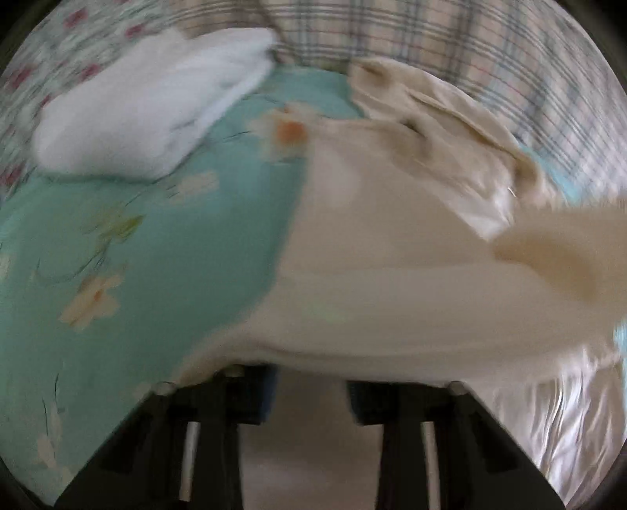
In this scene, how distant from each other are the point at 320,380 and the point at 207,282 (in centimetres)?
8.0

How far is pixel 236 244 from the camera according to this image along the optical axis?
5.61 inches

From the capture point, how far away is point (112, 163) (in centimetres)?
16.0

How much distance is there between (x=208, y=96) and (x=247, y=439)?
0.300m

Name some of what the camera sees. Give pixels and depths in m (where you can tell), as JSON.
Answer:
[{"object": "plaid pillow", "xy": [490, 51]}, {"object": "teal floral bedsheet", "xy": [149, 251], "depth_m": 0.133}, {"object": "white folded cloth", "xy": [145, 118], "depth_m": 0.150}, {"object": "hoodie", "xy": [392, 283]}]

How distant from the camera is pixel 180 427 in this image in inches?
2.37

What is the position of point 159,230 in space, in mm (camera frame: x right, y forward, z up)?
(-103, 143, 23)

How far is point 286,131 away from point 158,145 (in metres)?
0.124

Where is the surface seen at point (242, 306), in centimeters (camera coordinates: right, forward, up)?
(-3.5, 12.2, -2.2)

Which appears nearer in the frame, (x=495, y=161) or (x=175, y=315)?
(x=175, y=315)

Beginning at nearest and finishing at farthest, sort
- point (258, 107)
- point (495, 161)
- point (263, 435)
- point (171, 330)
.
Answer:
point (263, 435) → point (171, 330) → point (495, 161) → point (258, 107)

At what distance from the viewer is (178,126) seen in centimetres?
17.8

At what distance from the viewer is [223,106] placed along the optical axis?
0.769 ft

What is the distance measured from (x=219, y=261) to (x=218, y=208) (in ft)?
0.147

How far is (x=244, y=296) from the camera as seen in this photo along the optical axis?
0.125 metres

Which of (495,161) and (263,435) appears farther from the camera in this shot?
(495,161)

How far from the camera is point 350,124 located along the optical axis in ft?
0.668

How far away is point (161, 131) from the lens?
0.530 feet
